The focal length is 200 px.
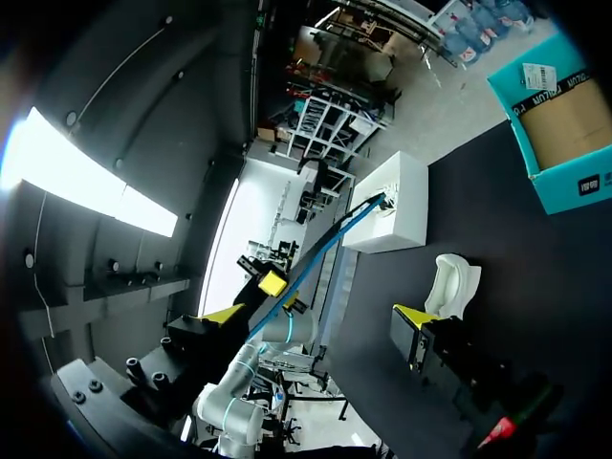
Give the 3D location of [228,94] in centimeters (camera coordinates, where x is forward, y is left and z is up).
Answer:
(283.3, 176.2, 269.4)

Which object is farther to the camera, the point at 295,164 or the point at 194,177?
the point at 295,164

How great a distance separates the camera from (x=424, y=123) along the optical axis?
191.4cm

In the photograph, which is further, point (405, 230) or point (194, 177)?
point (194, 177)

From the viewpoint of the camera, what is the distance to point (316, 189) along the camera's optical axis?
3.552 m

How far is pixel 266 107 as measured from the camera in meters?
2.998

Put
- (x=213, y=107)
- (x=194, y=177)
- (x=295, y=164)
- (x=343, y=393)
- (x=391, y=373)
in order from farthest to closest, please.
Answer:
(x=295, y=164) → (x=194, y=177) → (x=213, y=107) → (x=343, y=393) → (x=391, y=373)

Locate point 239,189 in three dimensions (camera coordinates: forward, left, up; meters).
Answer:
(4.833, 2.100, 1.183)

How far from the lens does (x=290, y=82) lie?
8.030 feet

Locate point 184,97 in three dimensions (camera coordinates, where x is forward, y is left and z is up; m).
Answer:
(2.058, 2.168, 2.200)

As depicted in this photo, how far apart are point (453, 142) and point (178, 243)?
5.330 meters

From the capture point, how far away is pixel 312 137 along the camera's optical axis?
12.568 feet

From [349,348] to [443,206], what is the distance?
28.17 inches

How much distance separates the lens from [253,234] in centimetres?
477.0

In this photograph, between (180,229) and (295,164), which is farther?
(295,164)

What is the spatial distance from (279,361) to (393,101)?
4.329m

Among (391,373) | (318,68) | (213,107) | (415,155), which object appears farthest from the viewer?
(213,107)

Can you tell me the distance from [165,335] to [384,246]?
5647mm

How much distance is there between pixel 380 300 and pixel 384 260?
0.165 metres

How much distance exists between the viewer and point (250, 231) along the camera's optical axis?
4764 millimetres

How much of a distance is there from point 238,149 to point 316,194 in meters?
2.931

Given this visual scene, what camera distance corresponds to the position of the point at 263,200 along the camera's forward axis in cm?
491.4

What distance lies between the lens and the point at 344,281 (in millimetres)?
1099
